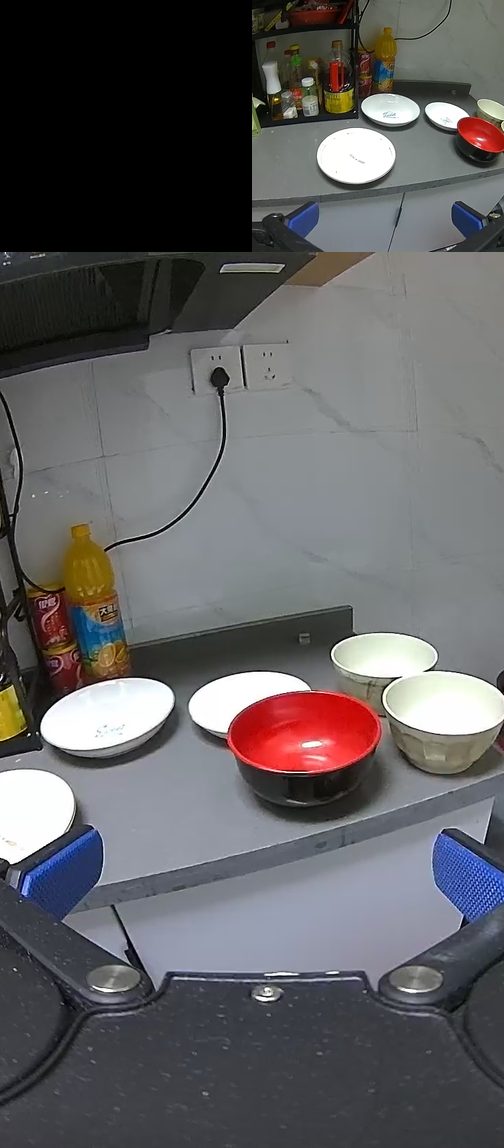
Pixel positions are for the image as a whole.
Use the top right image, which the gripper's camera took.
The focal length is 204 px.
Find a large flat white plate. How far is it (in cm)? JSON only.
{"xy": [356, 155], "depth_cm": 53.4}
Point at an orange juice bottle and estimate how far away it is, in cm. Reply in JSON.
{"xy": [384, 61], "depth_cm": 67.2}
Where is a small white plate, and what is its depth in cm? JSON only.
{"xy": [445, 116], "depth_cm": 72.5}
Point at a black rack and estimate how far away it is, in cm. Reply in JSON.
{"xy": [292, 40], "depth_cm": 59.7}
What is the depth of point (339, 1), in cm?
53.2
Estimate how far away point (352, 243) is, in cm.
67.5
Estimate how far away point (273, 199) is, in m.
0.413
